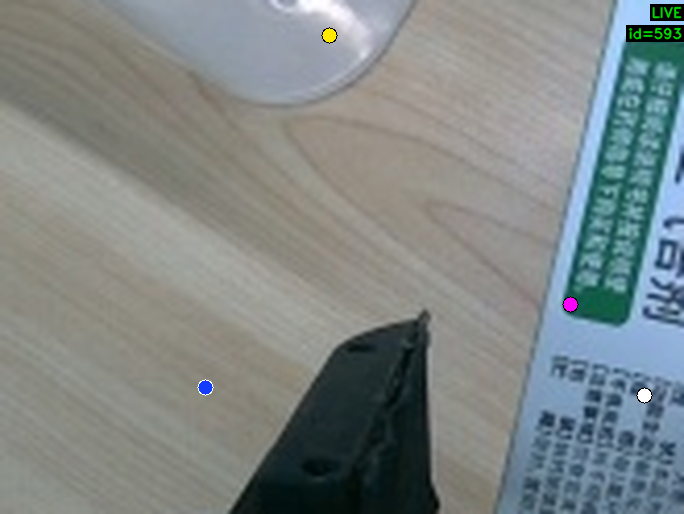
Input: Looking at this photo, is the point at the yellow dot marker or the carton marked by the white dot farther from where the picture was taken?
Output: the point at the yellow dot marker
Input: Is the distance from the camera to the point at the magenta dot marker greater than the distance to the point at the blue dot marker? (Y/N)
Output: N
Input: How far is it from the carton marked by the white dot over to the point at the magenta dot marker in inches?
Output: ~0.6 inches
